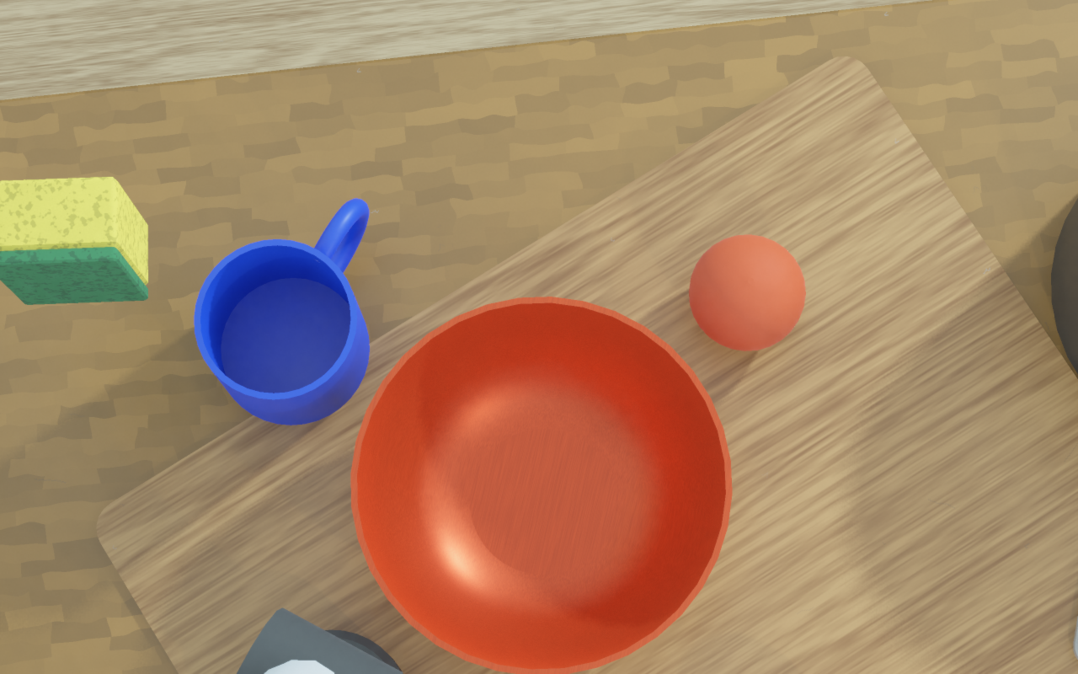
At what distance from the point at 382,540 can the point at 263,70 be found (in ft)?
3.491

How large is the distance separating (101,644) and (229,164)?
0.813 feet

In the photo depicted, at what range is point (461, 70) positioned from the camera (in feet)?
4.510

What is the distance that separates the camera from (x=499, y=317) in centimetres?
128.9

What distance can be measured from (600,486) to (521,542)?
0.155 ft

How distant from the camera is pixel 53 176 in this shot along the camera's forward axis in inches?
53.83

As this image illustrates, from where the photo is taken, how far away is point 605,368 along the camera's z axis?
1315 mm

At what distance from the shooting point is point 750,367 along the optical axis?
1342 millimetres

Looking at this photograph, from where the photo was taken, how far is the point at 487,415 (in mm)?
1331

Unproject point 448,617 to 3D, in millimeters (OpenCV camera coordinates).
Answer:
(-43, 133, 1286)

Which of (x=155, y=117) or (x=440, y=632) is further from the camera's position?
(x=155, y=117)

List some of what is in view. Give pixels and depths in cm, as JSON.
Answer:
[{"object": "ball", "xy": [747, 292], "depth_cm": 129.2}, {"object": "mug", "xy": [287, 323], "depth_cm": 134.5}]

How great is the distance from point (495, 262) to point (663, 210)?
0.088 metres

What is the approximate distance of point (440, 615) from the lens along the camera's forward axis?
1283mm

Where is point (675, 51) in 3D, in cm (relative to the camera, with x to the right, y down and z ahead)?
(6.9, -14.4, 137.5)

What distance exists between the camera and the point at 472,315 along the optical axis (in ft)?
4.190
